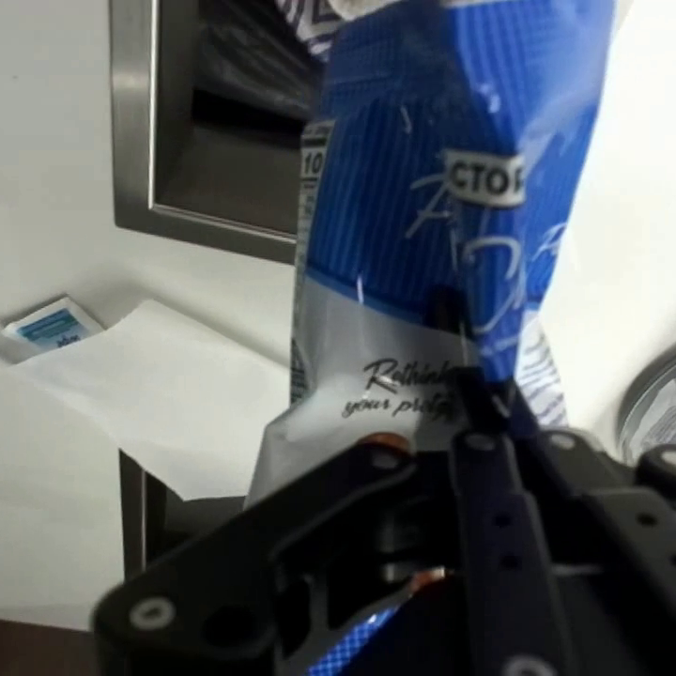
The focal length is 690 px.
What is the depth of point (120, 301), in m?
0.376
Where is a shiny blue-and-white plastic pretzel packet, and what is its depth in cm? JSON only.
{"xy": [447, 137], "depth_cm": 12.9}
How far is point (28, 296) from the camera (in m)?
0.375
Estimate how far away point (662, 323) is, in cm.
36.8
